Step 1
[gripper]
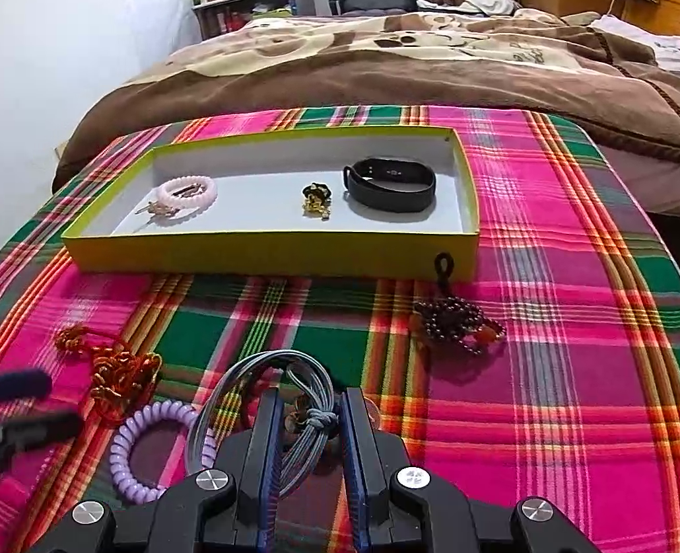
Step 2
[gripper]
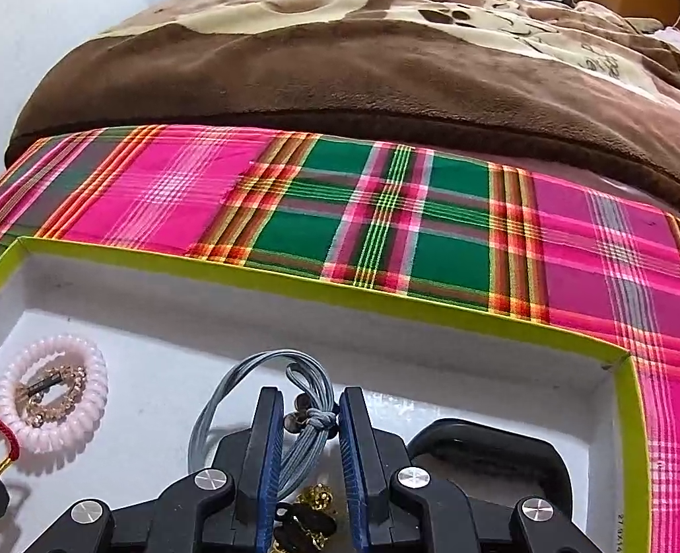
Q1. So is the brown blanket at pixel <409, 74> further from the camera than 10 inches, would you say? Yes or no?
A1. yes

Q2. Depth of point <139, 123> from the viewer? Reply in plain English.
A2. About 21.6 inches.

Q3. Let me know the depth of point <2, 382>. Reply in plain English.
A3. It's roughly 4.6 inches from the lens.

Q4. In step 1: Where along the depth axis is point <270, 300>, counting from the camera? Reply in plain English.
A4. The depth is 8.8 inches.

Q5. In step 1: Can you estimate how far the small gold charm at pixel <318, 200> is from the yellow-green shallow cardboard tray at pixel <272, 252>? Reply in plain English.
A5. Looks like 2.7 inches.

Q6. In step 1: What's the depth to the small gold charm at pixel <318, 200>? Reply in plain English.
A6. About 10.8 inches from the camera.

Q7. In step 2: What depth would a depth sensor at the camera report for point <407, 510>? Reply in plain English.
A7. About 2.8 inches.

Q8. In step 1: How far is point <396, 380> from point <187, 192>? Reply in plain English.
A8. Close to 9.2 inches.

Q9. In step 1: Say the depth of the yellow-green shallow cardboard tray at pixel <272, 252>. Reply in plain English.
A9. Looks like 8.7 inches.

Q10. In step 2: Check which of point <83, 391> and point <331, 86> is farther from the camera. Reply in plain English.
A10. It's point <331, 86>.

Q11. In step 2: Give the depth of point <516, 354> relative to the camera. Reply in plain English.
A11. Somewhere near 5.2 inches.

